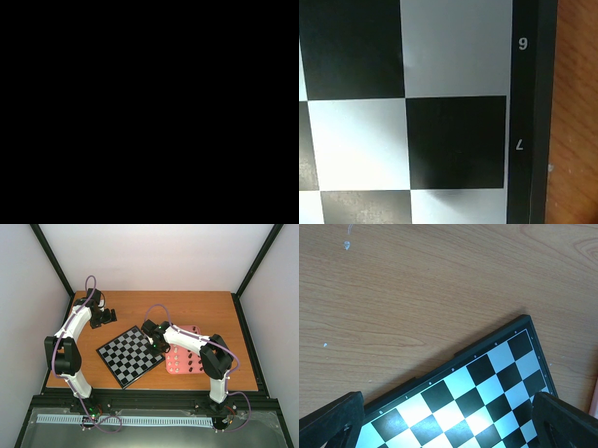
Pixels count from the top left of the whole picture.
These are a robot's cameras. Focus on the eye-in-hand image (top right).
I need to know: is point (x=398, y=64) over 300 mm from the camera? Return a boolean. false
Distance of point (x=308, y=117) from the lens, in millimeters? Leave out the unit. 123
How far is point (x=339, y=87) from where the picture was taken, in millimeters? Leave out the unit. 120
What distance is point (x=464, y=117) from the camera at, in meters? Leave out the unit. 0.123
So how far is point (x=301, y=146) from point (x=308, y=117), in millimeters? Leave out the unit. 11
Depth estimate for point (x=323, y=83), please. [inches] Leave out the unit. 4.7
